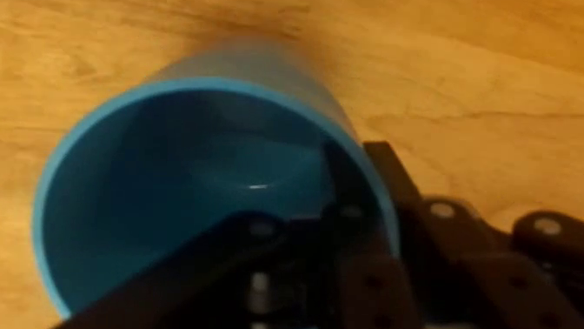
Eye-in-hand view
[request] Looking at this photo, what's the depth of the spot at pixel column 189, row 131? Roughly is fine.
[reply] 22 centimeters
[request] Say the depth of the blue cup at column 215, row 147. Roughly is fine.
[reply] 22 centimeters
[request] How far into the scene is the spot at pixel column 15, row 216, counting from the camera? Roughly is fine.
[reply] 24 centimeters
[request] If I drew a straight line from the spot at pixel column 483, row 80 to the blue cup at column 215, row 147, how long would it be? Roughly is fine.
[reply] 10 centimeters
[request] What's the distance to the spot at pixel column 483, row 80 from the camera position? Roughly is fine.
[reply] 23 centimeters
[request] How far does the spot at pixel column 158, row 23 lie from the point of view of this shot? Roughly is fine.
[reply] 21 centimeters
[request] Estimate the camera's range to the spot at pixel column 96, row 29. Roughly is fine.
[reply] 21 centimeters
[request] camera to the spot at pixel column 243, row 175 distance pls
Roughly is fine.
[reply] 23 centimeters
